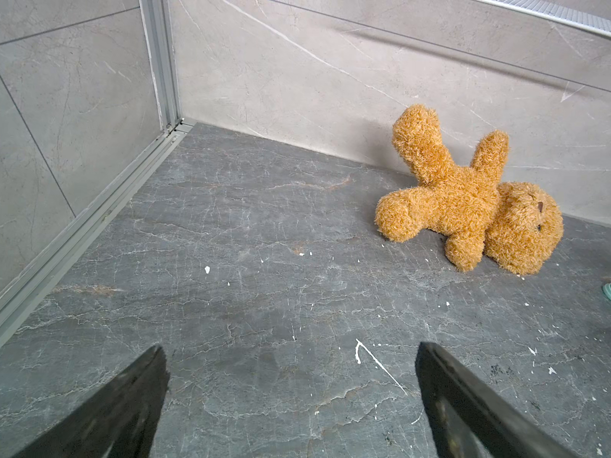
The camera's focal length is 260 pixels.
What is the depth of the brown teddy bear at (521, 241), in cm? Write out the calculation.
True span ≈ 12.9 cm
Edges: (513, 272), (537, 186)
Apparent span = √((537 − 513)² + (272 − 186)²) = 89 px
Distance from the camera = focal length × true span ÷ apparent span = 260 × 12.9 ÷ 89 = 37.7 cm
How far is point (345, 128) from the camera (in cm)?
55.1
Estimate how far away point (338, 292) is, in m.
0.33
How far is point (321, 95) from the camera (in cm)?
51.9
